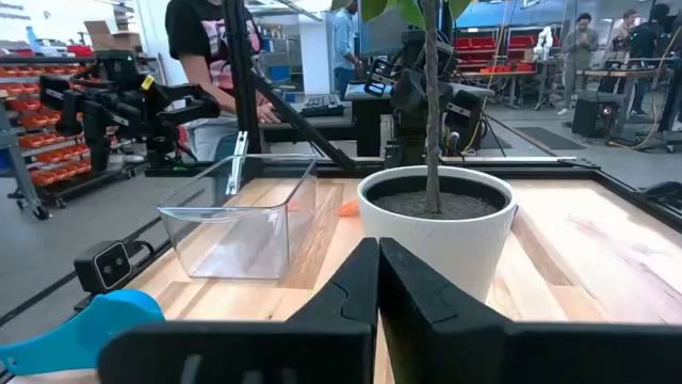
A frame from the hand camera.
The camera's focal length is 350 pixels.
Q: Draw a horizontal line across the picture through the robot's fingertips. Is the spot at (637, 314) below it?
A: yes
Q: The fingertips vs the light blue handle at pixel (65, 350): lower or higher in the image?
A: higher
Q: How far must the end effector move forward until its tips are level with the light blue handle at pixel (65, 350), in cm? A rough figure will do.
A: 13
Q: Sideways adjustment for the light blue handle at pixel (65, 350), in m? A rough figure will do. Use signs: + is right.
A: -0.25
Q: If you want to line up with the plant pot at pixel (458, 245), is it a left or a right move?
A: right
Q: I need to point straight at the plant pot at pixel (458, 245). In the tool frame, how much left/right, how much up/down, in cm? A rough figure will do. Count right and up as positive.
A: 7, -7
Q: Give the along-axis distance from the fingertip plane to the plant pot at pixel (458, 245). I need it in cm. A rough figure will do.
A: 12
